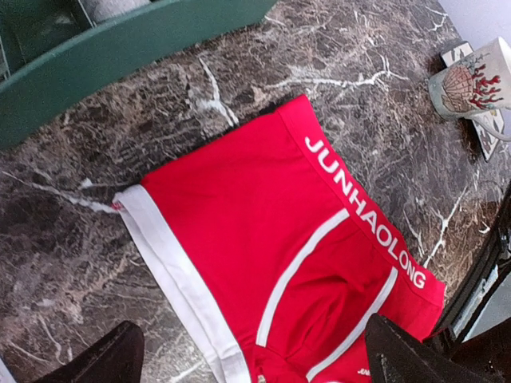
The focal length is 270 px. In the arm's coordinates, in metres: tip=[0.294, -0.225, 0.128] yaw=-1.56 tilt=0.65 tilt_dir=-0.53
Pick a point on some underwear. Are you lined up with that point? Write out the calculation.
Underwear: pixel (263, 207)
Where the gripper would land if lowered vertically: (200, 283)
Error right in the picture ≈ 0.051 m
Error up in the picture ≈ 0.056 m
Picture right, in the arm's axes = (cos(yaw), sin(yaw)) = (cos(-1.56), sin(-1.56)) = (0.011, -1.000)
Picture up, in the arm's axes = (-sin(yaw), cos(yaw)) = (1.000, 0.011)
Move = error right · picture right + error up · picture up = 0.051 · (0.011, -1.000) + 0.056 · (1.000, 0.011) = (0.057, -0.050) m
Goal = tip + move = (0.294, -0.225) + (0.057, -0.050) = (0.351, -0.275) m
Distance to move = √(0.057² + (-0.050)²) = 0.076 m
Lined up (within 0.02 m)? 0.076 ≥ 0.02, so no
